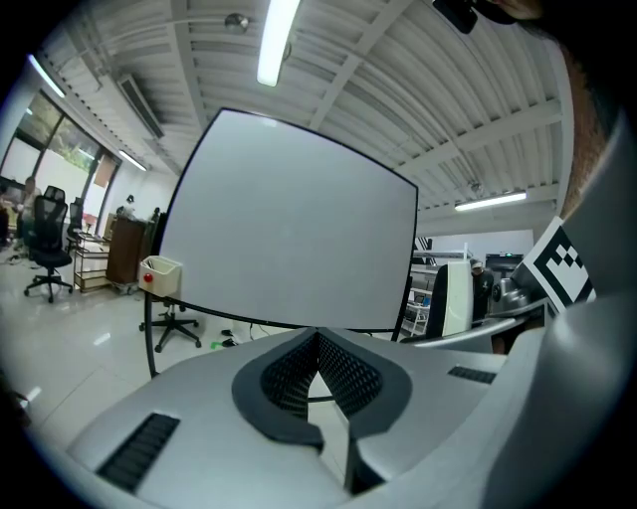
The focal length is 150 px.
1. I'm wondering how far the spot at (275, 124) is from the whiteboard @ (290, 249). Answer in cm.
Looks like 56.7 cm.
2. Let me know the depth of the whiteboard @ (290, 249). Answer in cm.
55.6 cm, roughly.
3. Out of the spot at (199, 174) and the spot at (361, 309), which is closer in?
The spot at (199, 174) is closest.
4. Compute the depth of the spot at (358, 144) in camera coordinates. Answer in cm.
Roughly 188.4 cm from the viewpoint.
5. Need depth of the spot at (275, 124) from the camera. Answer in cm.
The spot at (275, 124) sits about 53.4 cm away.
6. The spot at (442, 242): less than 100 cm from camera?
No.
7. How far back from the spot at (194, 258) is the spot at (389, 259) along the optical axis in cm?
25.9 cm more distance.
